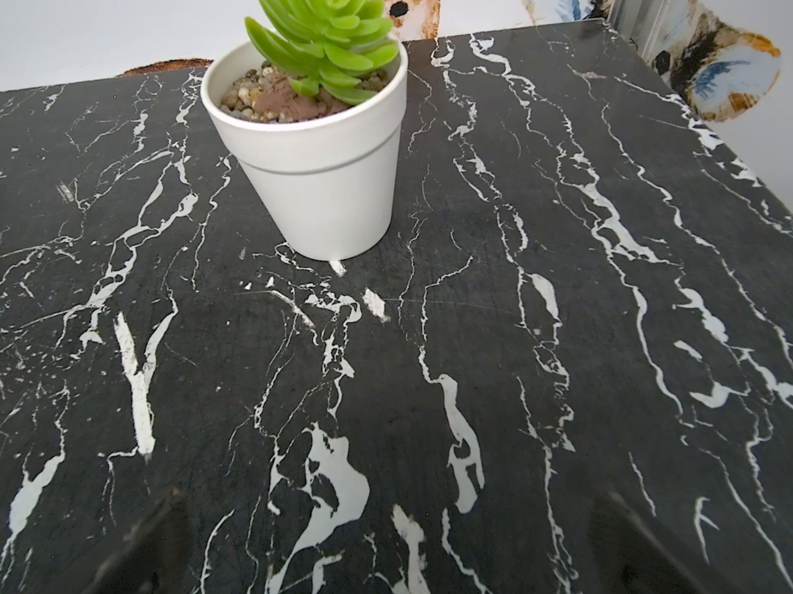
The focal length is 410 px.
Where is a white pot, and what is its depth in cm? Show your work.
Location: (320, 167)
Endpoints: (230, 151), (397, 152)
Span in the image = √((397 - 230)² + (152 - 151)²) = 167 px
Actual span ≈ 7.3 cm
Distance from the camera = focal length · actual span / span in the image = 410 · 7.3 / 167 = 17.9 cm
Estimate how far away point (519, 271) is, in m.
0.218
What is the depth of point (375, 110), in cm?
16.5
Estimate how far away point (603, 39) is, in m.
0.363
